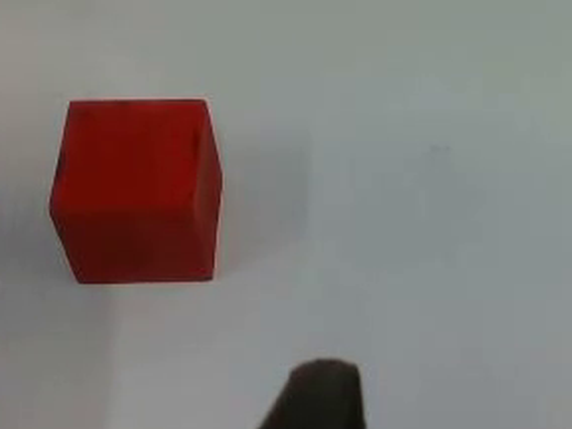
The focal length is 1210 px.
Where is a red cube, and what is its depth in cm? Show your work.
Location: (134, 207)
Opposite edges: (136, 102), (136, 281)
Size in pixels = 281 - 102 = 179 px
True size ≈ 6.5 cm
Distance from the camera = focal length × true size / size in pixels = 1210 × 6.5 / 179 = 43.9 cm
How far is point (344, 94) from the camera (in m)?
0.50
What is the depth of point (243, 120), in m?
0.49
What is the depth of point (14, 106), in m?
0.50
